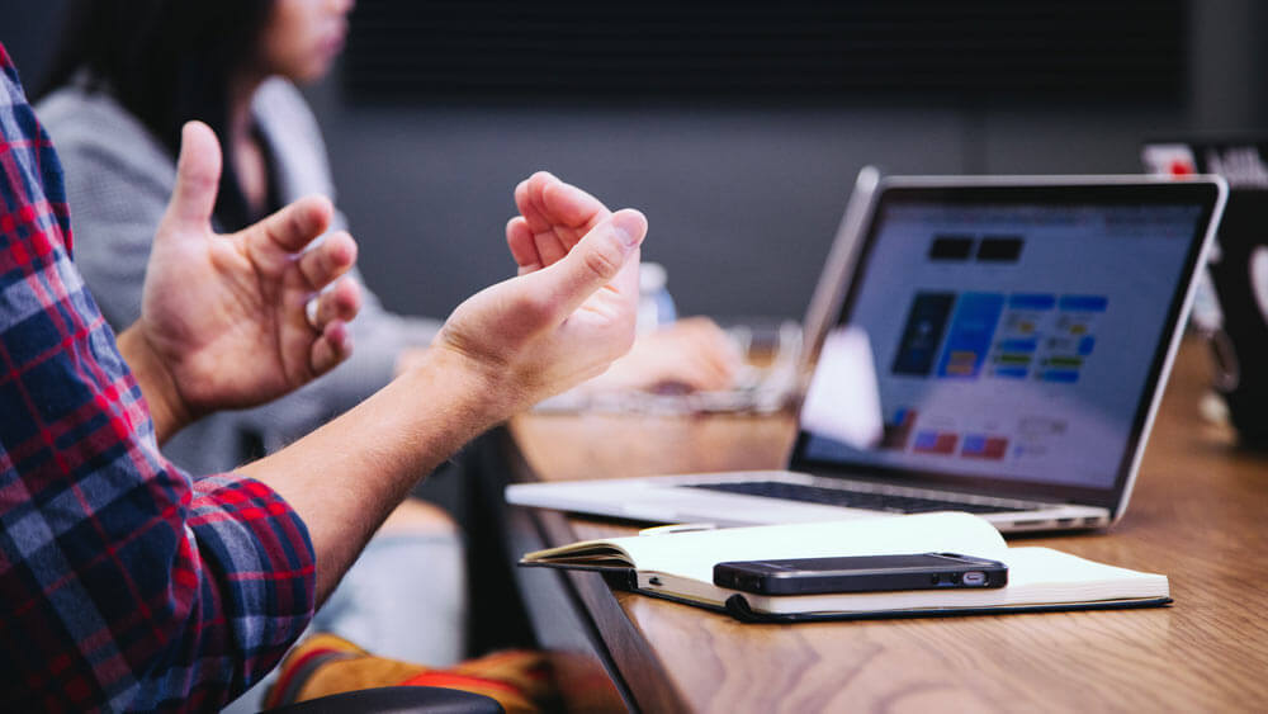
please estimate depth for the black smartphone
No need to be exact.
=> It's roughly 31 inches from the lens.
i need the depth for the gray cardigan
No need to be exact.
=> Depth: 62 inches.
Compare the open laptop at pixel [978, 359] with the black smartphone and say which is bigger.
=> bigger is the open laptop
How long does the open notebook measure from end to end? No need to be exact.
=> It measures roughly 11 inches.
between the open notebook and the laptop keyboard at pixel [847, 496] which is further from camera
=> That's the laptop keyboard.
